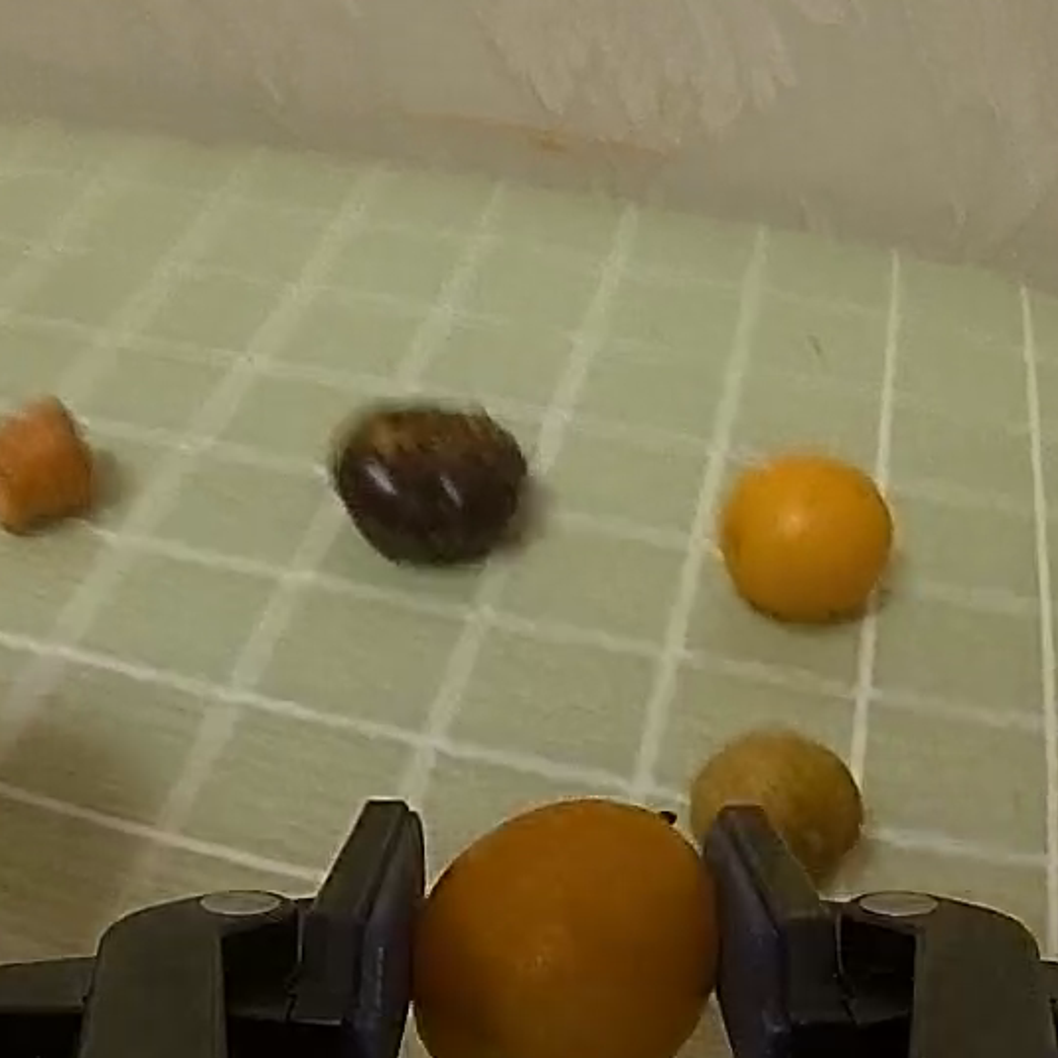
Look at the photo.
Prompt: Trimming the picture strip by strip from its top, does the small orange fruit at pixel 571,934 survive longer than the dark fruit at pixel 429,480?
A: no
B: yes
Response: B

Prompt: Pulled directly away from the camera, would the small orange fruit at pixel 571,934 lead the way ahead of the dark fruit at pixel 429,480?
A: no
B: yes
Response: A

